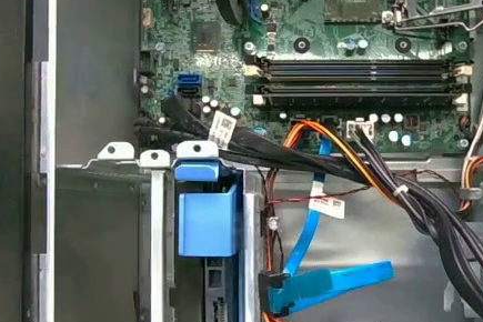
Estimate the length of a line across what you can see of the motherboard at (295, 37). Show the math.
Actual span ≈ 24.2 cm
Opposite edges: (141, 37), (470, 37)
Span in pixels = 470 - 141 = 329 px
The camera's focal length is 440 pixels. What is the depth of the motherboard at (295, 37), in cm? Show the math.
Distance from the camera = focal length * actual span / span in pixels = 440 * 24.2 / 329 = 32.4 cm
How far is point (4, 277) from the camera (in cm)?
16.6
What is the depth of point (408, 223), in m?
0.340
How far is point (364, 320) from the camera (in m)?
0.337
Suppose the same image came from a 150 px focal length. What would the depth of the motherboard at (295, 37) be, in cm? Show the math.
Distance from the camera = focal length * actual span / span in pixels = 150 * 24.2 / 329 = 11.0 cm
